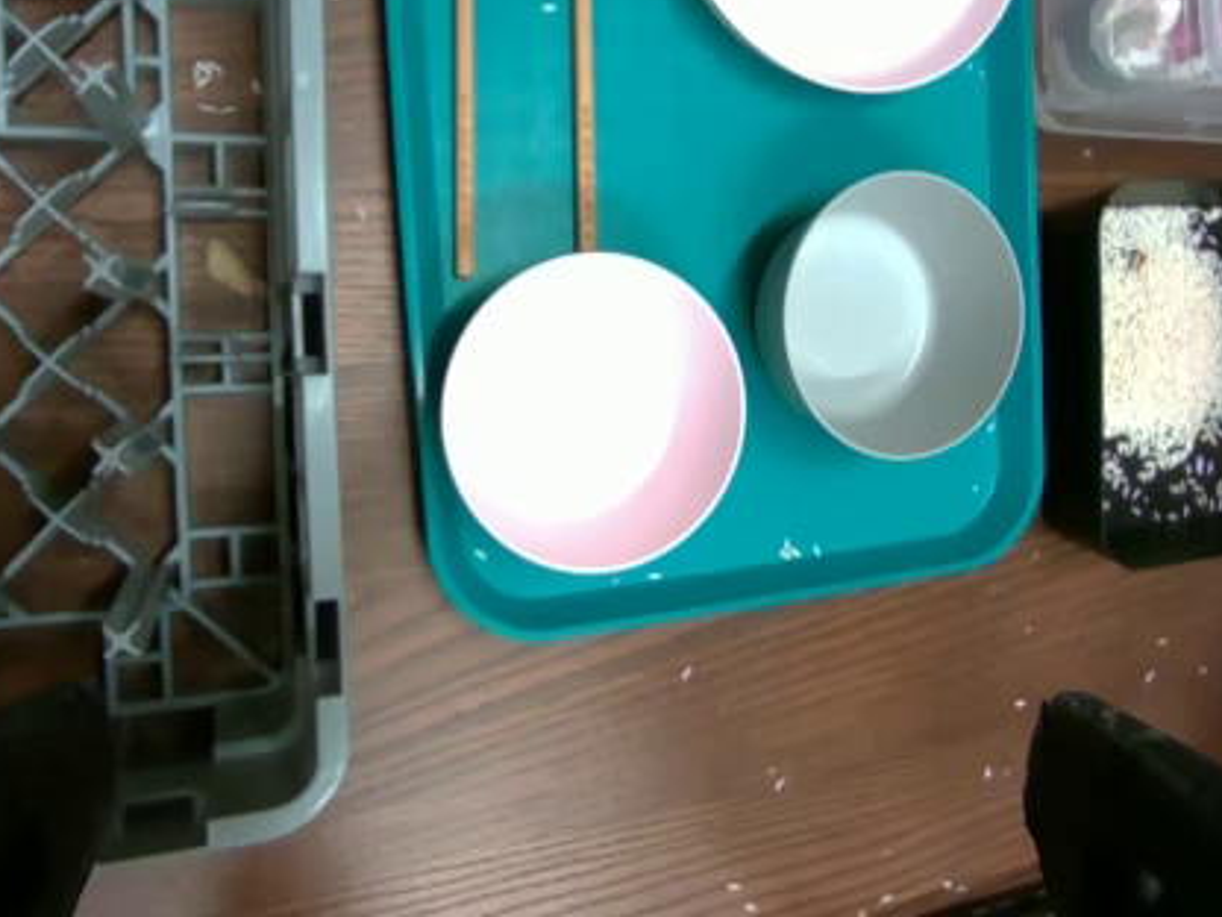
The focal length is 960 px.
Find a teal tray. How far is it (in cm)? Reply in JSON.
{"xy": [732, 142], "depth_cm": 42.0}
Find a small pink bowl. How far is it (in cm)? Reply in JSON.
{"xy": [594, 407], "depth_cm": 38.9}
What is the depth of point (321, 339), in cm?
27.9
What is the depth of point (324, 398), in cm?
27.6
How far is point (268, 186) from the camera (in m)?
0.348
